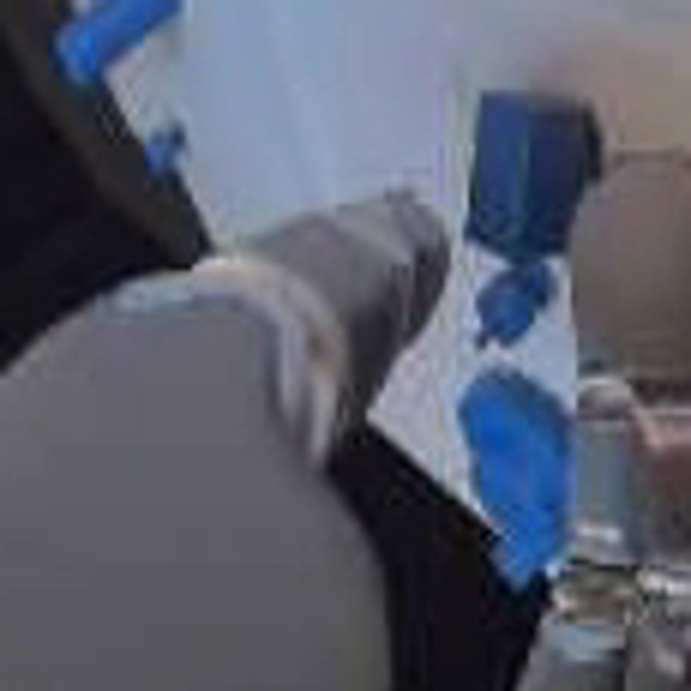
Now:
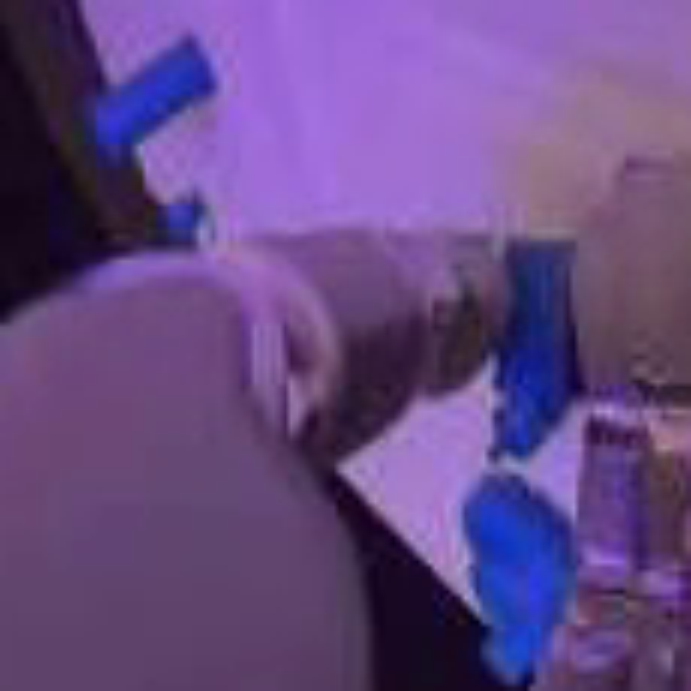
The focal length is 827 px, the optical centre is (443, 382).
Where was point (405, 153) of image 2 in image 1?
[367, 32]
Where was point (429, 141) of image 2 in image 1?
[390, 15]
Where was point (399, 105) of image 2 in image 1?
out of view
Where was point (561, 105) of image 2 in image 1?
out of view
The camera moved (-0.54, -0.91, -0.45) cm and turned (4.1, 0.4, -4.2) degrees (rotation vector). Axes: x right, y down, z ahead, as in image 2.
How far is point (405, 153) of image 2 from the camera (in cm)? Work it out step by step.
Same point in image 1: (367, 32)
Lens distortion: too large to triangulate
Depth by eye: about 19.2 cm
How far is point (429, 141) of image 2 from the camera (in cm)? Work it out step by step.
Same point in image 1: (390, 15)
Lens distortion: too large to triangulate
Depth by eye: about 18.2 cm
